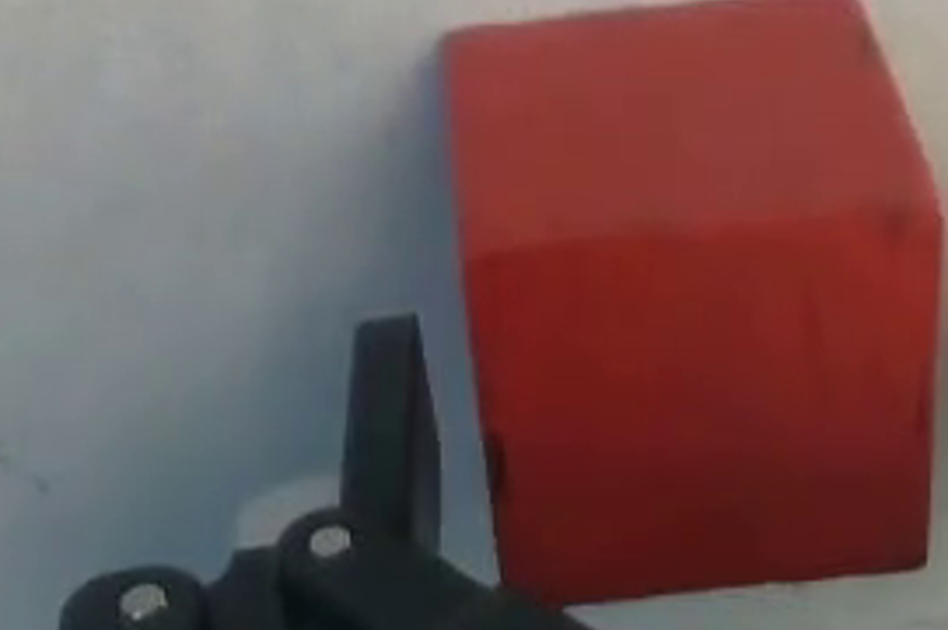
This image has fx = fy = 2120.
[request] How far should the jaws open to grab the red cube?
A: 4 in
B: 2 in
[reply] B: 2 in
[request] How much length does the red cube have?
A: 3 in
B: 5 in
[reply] A: 3 in
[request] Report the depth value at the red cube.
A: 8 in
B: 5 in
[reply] A: 8 in
